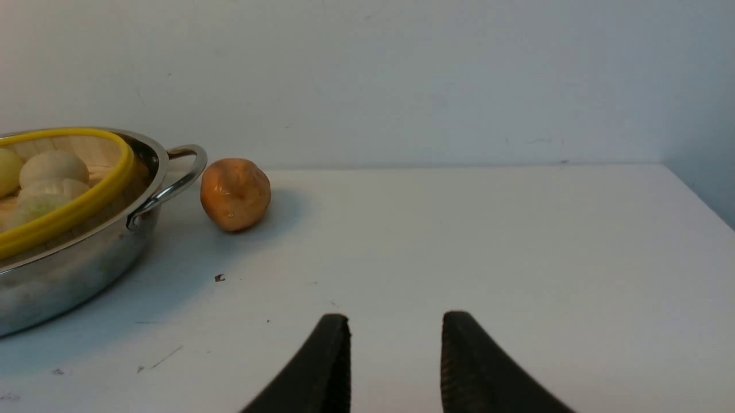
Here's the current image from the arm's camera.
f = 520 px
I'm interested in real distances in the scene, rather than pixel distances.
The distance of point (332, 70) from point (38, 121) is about 35 centimetres.
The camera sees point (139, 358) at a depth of 36 centimetres.
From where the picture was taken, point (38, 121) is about 60 centimetres away.
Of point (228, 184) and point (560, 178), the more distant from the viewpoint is point (560, 178).
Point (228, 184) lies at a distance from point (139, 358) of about 16 centimetres.
